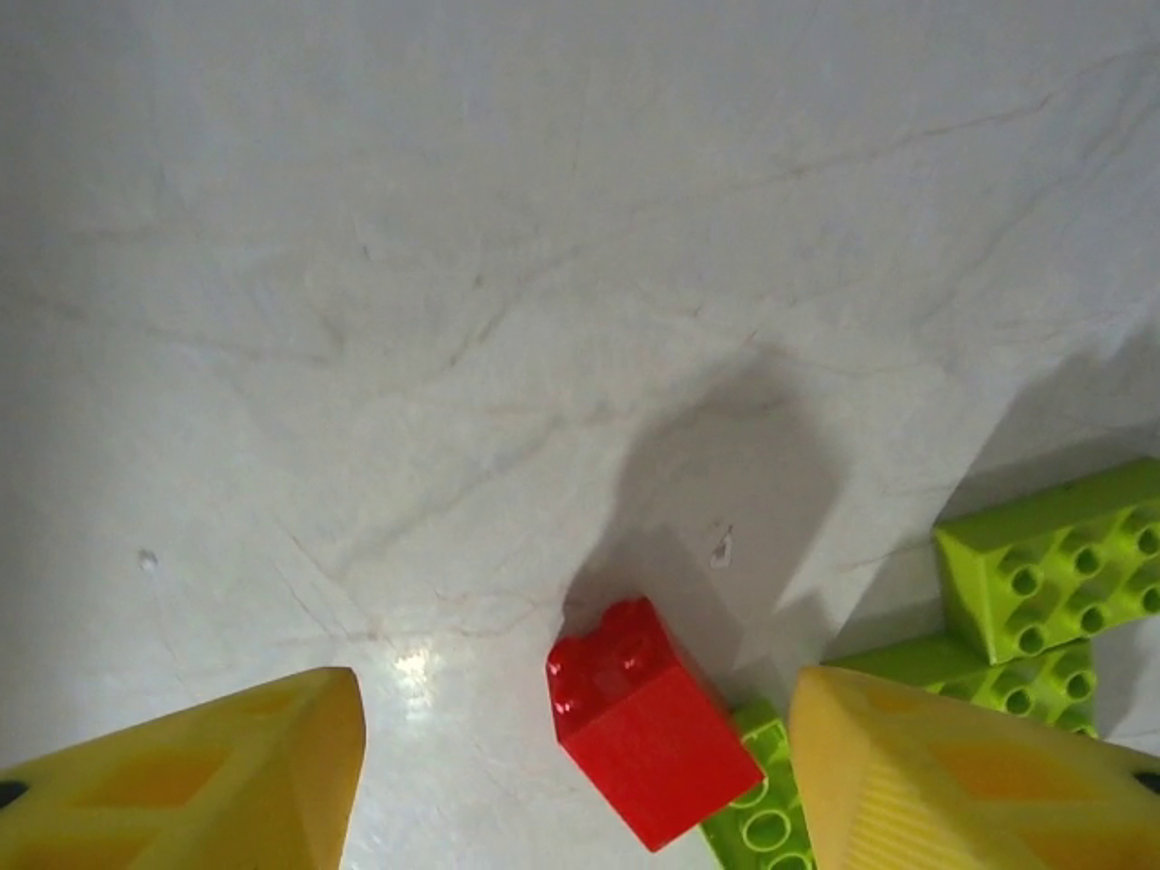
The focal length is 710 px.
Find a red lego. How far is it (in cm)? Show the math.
Pixel: (642, 729)
Edge pixels: (580, 637), (703, 818)
Size in pixels = √((703 − 580)² + (818 − 637)²) = 219 px
True size ≈ 4.8 cm
Depth = focal length × true size / size in pixels = 710 × 4.8 / 219 = 15.6 cm
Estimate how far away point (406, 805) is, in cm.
18.6
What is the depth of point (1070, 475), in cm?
18.7
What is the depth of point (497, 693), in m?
0.182
